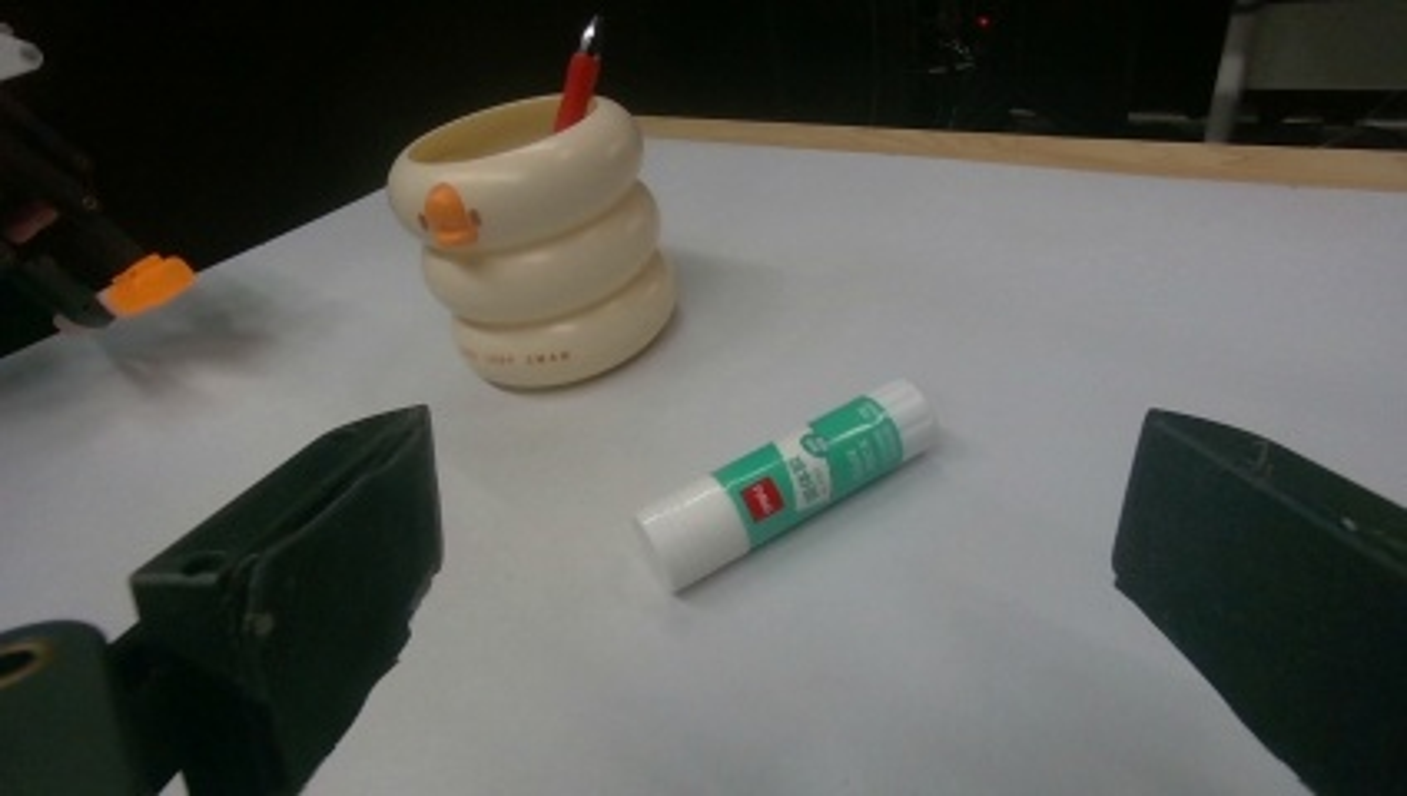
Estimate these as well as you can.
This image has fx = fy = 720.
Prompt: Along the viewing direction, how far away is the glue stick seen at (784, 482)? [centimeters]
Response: Approximately 20.8 cm.

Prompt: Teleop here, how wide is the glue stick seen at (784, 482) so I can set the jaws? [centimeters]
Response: 2.5 cm wide.

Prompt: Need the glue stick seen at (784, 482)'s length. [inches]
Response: I'd put the glue stick seen at (784, 482) at 3.8 in.

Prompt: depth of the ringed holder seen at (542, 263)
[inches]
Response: 10.6 in or so.

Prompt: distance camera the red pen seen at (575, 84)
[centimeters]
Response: Around 29.4 cm.

